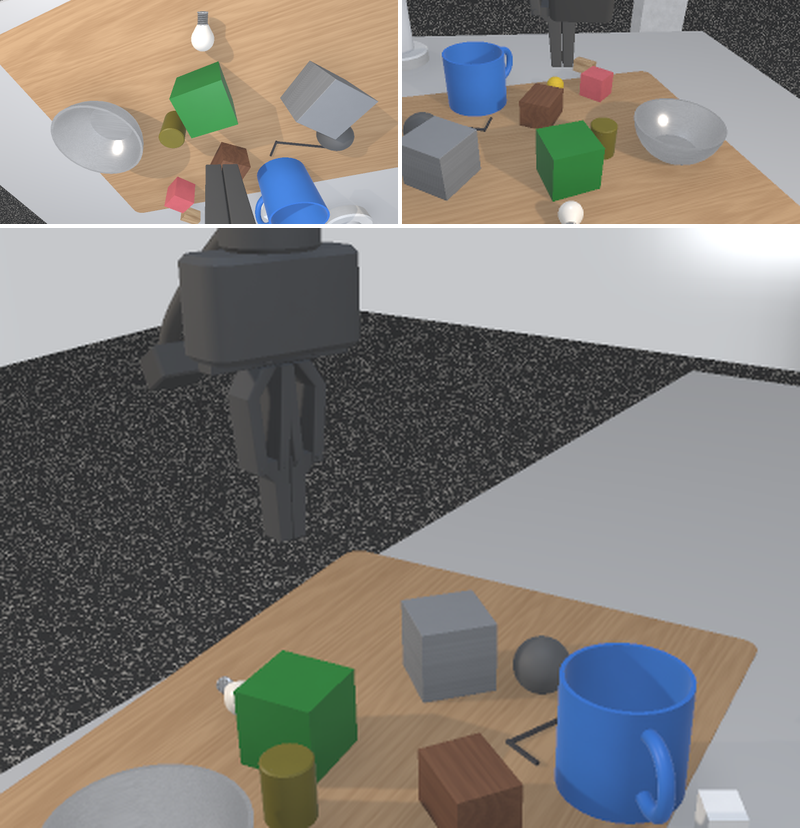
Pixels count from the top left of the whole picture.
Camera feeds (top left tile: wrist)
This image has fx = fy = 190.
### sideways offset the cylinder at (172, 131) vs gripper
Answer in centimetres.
Left 4.6 centimetres

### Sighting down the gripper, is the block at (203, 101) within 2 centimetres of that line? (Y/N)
Y

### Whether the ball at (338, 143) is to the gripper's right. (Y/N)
Y

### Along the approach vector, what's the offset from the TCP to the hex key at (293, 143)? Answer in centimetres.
About 14.8 centimetres

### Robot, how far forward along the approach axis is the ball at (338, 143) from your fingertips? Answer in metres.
About 0.108 metres

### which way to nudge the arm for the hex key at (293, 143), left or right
Right

